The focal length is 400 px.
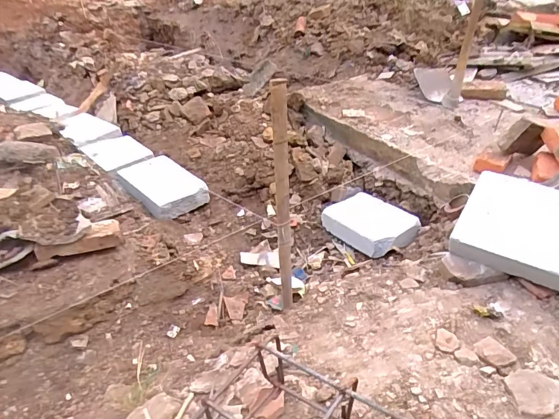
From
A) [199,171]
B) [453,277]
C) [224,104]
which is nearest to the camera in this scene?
[453,277]

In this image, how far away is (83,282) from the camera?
42.49 inches

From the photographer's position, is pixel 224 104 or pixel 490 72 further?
pixel 490 72

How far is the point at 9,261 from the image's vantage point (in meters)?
1.077

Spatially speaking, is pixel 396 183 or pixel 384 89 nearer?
pixel 396 183

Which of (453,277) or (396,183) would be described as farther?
(396,183)

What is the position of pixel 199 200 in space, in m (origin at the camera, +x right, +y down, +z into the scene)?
(-0.299, -0.031, 1.521)

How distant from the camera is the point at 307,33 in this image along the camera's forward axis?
8.700 feet

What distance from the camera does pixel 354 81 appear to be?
2.192 metres

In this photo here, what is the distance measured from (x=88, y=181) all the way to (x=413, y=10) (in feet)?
7.156

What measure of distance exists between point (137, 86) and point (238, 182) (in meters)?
0.866

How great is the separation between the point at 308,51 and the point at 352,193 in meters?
1.435

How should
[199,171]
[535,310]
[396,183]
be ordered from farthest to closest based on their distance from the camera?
[199,171], [396,183], [535,310]

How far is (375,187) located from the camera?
153.9 centimetres

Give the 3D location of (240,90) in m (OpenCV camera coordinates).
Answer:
(-0.179, -0.550, 1.912)

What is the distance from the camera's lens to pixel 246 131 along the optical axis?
1.767m

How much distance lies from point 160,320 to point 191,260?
0.212 m

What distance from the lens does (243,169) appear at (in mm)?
1596

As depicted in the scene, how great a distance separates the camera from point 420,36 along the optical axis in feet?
8.034

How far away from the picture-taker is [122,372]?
3.378ft

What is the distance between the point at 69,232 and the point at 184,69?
4.385ft

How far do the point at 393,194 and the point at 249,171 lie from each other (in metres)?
0.559

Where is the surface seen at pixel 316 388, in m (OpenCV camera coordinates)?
(0.068, 0.324, 0.708)
